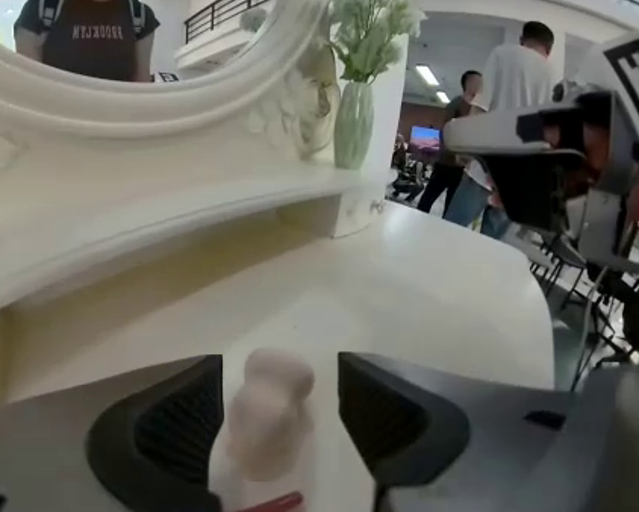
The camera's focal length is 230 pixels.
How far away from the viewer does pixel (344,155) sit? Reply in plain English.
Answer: Depth: 31.8cm.
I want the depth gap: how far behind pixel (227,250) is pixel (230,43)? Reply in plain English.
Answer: Close to 282.2cm.
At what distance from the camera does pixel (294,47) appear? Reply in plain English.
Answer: It's roughly 23.1cm from the lens.
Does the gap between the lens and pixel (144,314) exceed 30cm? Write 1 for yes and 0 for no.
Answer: 0
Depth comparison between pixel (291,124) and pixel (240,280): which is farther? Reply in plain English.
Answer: Pixel (291,124) lies farther out.
